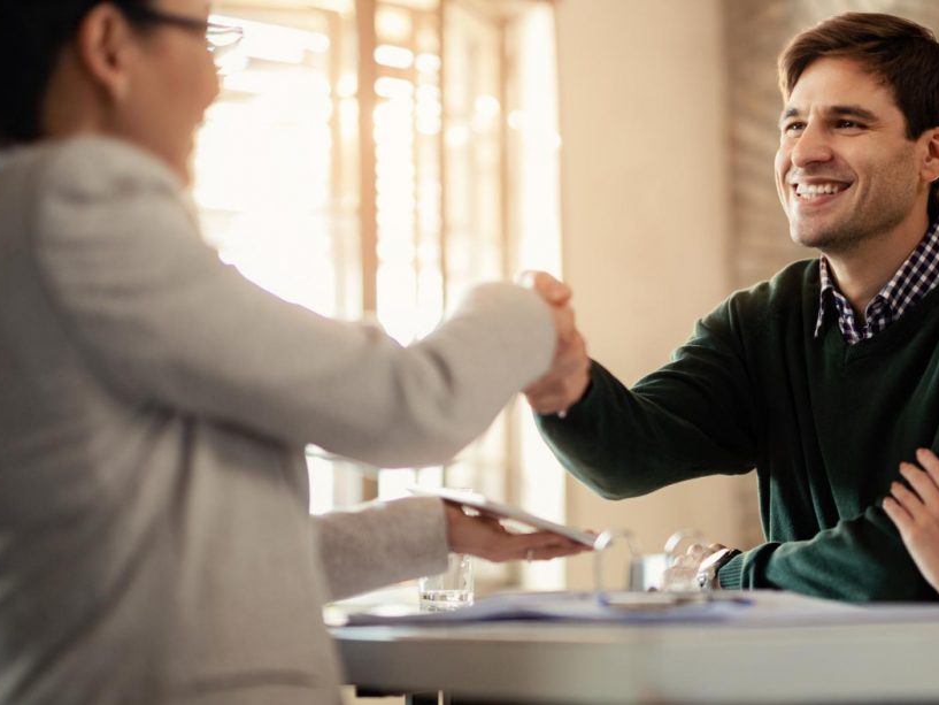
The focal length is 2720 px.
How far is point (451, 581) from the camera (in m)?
2.196
